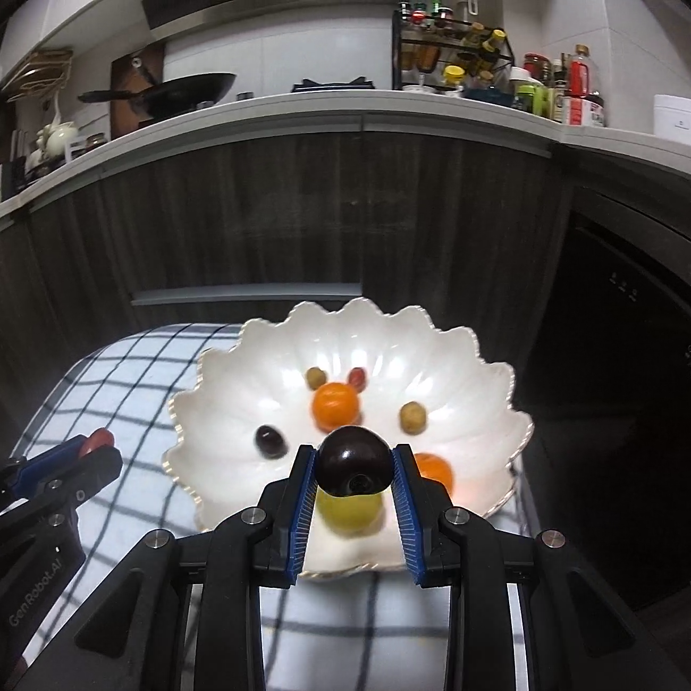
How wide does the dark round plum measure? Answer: Approximately 2.8 centimetres.
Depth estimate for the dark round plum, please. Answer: Approximately 10.7 centimetres.
